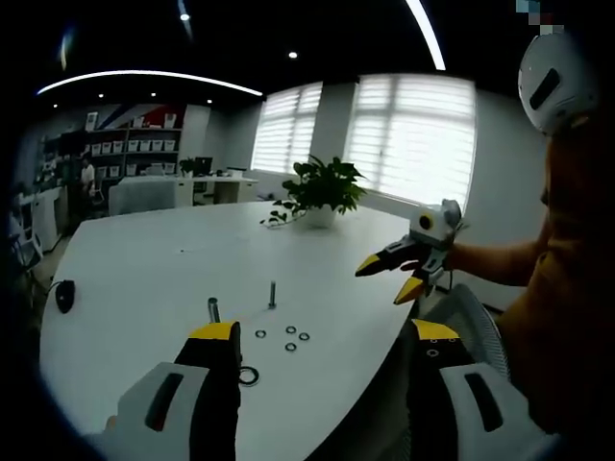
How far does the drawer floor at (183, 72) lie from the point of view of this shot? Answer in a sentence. I can't tell, because I don't see any drawer floor.
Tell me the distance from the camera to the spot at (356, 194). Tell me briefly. 1.04 m from the camera.
